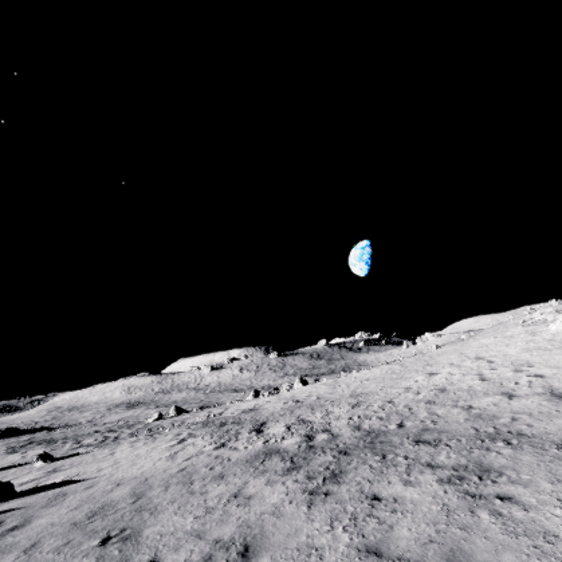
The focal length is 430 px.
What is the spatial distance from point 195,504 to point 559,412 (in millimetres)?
11219

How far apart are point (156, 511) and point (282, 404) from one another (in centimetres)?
2005

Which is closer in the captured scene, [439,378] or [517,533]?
[517,533]

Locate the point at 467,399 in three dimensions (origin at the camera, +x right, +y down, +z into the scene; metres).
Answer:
(7.84, 5.02, 16.65)

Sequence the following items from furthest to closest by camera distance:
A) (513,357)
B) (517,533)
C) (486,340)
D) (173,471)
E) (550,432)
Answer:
(486,340) → (513,357) → (173,471) → (550,432) → (517,533)

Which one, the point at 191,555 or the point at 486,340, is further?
the point at 486,340

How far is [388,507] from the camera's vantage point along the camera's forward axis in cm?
857

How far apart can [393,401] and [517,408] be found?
739 cm

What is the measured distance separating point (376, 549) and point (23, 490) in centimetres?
1678

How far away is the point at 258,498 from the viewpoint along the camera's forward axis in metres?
10.7

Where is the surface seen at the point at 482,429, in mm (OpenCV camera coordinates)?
(6311, 4710, 12264)

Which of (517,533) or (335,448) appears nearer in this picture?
(517,533)

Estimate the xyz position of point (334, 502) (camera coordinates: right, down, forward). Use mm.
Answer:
(1270, 5264, 9465)

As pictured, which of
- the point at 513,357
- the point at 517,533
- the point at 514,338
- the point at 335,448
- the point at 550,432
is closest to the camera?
the point at 517,533

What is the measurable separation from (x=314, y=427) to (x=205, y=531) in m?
10.0

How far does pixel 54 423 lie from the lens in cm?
8138

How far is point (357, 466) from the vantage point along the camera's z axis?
11637 mm

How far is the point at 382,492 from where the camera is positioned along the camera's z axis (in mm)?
9381

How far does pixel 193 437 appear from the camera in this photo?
23387mm

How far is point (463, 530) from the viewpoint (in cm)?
704

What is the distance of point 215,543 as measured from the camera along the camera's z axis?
8.59 metres

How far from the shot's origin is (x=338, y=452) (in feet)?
43.9

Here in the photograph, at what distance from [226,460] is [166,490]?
9.36ft
